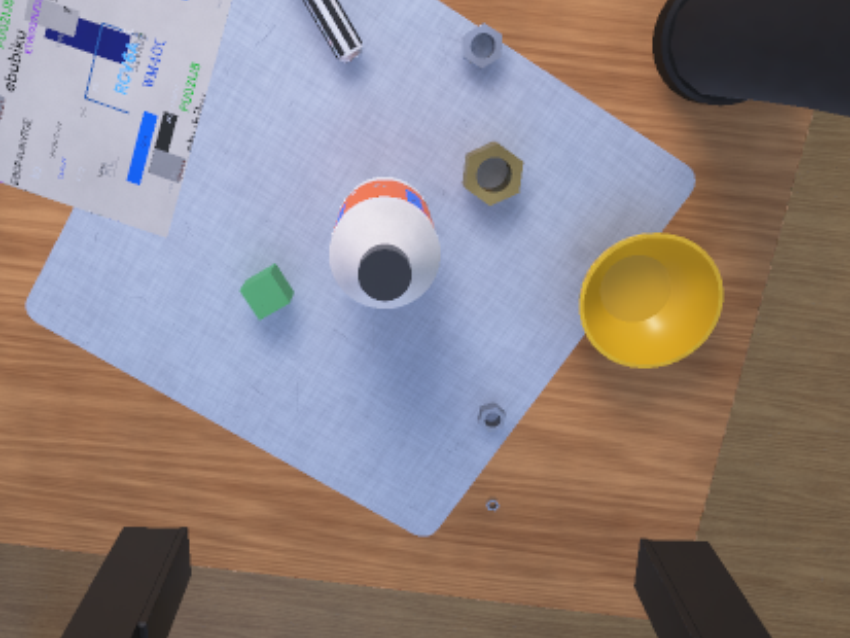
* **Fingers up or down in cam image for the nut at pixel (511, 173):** up
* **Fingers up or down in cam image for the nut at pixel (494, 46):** up
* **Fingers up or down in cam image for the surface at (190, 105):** up
